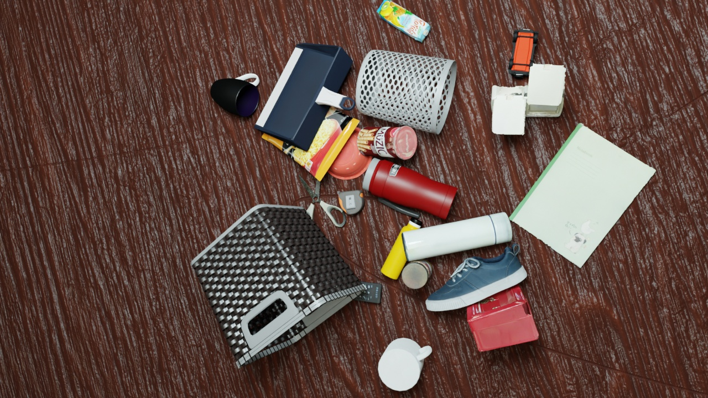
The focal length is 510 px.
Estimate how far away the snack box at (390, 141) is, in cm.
112.6
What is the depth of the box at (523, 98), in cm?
101.4
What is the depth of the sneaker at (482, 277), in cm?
110.4
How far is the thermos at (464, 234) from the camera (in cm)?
109.9
